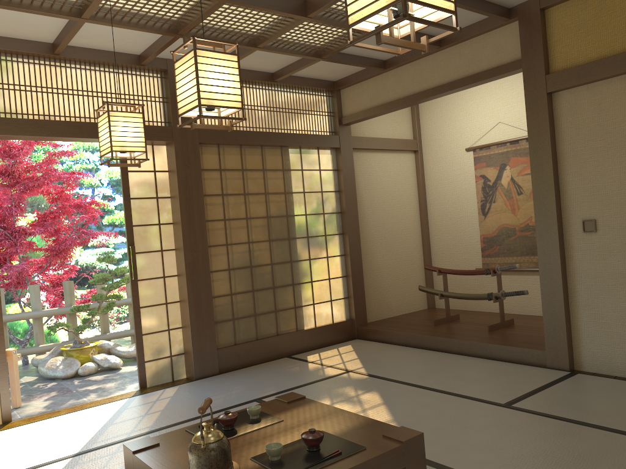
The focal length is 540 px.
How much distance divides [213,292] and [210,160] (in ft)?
4.25

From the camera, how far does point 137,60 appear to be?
4.84m

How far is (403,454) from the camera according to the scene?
7.62ft

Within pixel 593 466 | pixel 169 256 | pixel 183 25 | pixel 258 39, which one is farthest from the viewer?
pixel 169 256

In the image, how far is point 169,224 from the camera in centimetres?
515

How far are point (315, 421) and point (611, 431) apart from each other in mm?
1748

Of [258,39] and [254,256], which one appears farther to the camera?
[254,256]

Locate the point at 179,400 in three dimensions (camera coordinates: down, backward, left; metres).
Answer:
(1.35, -4.42, 1.09)

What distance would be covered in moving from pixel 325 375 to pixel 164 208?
7.09 ft

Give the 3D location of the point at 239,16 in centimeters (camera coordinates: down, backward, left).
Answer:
(-169, -419, 56)

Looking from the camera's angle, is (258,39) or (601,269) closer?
(601,269)

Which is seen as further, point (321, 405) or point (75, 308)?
point (75, 308)

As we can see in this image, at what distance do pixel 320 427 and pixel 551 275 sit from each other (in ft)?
8.73

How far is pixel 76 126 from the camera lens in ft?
14.7

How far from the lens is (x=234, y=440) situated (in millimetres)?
2532

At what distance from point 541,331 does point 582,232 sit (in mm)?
1362

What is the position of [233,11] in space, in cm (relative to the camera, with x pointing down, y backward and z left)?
(-164, -399, 59)

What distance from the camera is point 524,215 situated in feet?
19.9

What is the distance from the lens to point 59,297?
306 inches

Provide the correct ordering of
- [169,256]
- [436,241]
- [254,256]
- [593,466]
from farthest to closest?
[436,241] → [254,256] → [169,256] → [593,466]

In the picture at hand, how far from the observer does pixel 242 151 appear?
18.3 feet

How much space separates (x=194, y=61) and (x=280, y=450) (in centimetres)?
168

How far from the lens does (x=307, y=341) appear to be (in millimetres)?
5901
